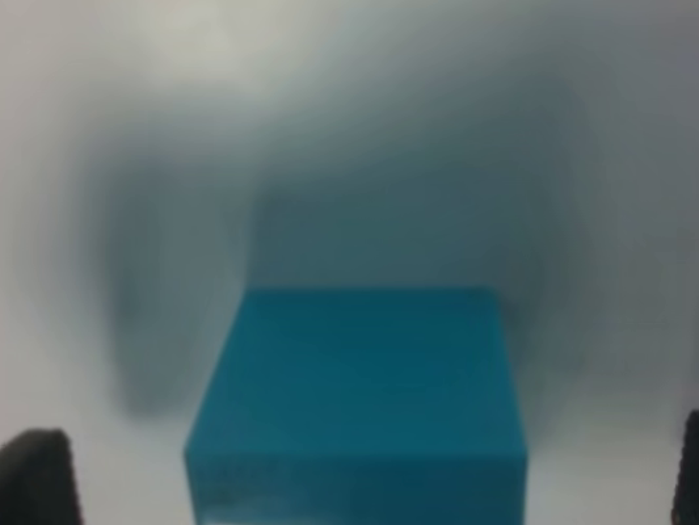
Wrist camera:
Tell me the distance from the viewpoint to the spot at (455,197). (in centimeters) 12.2 centimetres
Tell me the distance from the viewpoint to the spot at (398,126). (in centimeters) 11.8 centimetres
Tell me the distance from the viewpoint to the spot at (152,200). (in centimeters) 12.5 centimetres
Tell me the distance from the viewpoint to the spot at (169,516). (in centimeters) 15.3 centimetres
Tell me the distance from the viewpoint to the spot at (460,302). (in centimeters) 12.5 centimetres
Tell me the distance from the viewpoint to the spot at (353,109). (in centimeters) 11.7 centimetres
distance from camera to the spot at (80,175)? (in centimeters) 12.4 centimetres
Not the pixel distance, the real one: how far is the spot at (80,175) from the spot at (455,197)? (in centimeters) 5.8 centimetres
